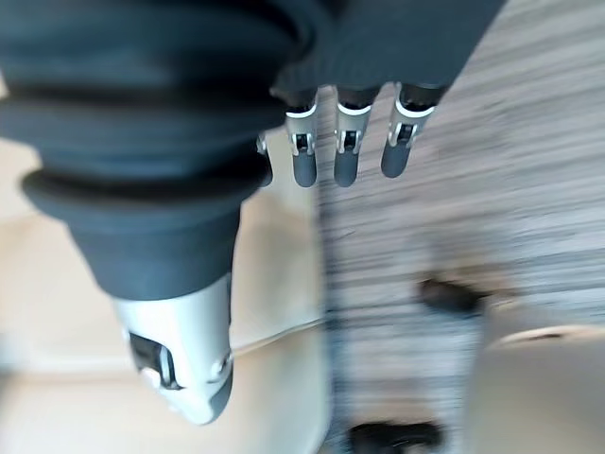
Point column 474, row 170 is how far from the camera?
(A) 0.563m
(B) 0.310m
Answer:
(A) 0.563m
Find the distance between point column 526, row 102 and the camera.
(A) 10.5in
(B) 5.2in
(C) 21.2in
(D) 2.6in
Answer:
(C) 21.2in
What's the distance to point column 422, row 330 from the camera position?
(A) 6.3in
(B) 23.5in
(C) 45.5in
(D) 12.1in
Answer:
(B) 23.5in
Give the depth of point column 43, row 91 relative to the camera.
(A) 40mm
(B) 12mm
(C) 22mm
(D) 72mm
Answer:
(A) 40mm
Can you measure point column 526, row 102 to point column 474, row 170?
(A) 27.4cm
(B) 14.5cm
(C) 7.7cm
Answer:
(B) 14.5cm
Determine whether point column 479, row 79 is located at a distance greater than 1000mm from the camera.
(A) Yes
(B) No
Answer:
(B) No
